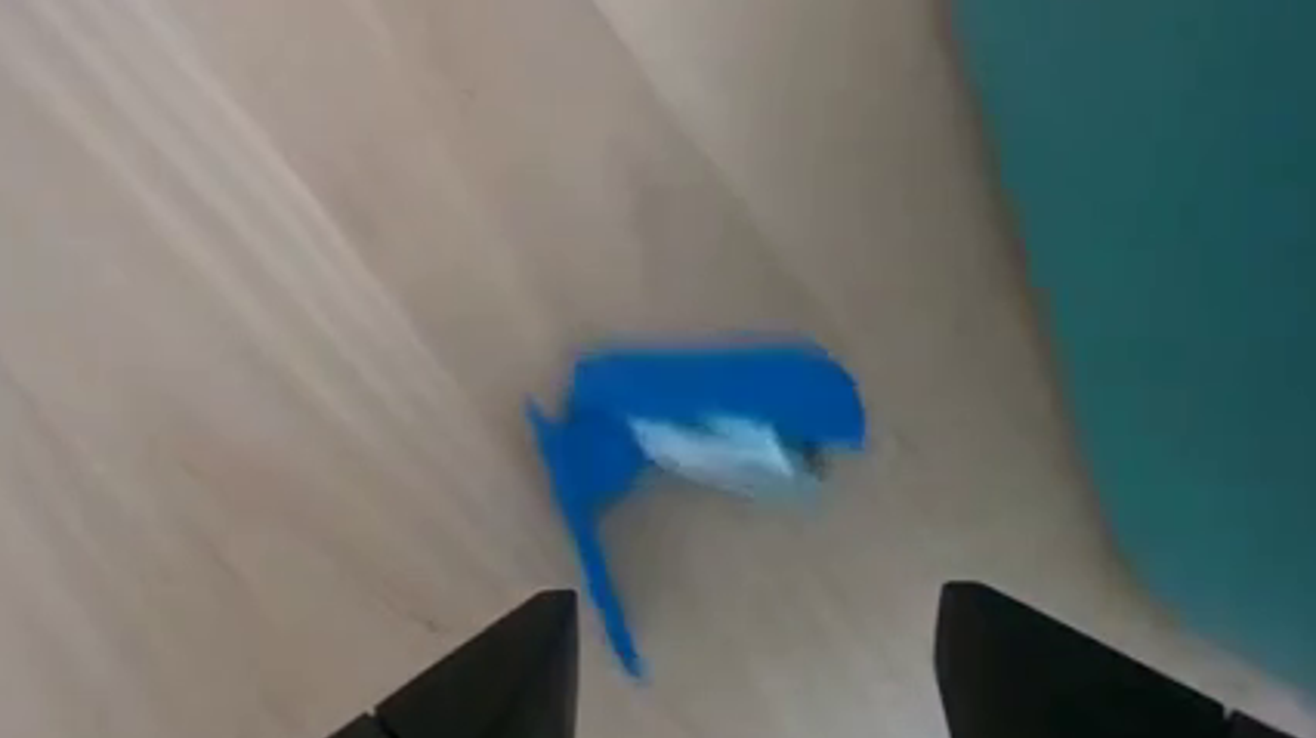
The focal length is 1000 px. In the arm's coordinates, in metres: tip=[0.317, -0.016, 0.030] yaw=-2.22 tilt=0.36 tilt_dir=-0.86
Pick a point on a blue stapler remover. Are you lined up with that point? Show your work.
Blue stapler remover: at (684, 446)
Going straight down, the gripper lands at: (712, 582)
Error right in the picture ≈ -0.006 m
Error up in the picture ≈ 0.019 m
Picture right, in the arm's axes = (cos(yaw), sin(yaw)) = (cos(-2.22), sin(-2.22)) = (-0.605, -0.797)
Picture up, in the arm's axes = (-sin(yaw), cos(yaw)) = (0.797, -0.605)
Move = error right · picture right + error up · picture up = -0.006 · (-0.605, -0.797) + 0.019 · (0.797, -0.605) = (0.019, -0.007) m
Goal = tip + move = (0.317, -0.016) + (0.019, -0.007) = (0.336, -0.023) m
Length of the move = √(0.019² + (-0.007)²) = 0.02025 m
Lined up (within 0.02 m)? 0.02025 ≥ 0.02, so no
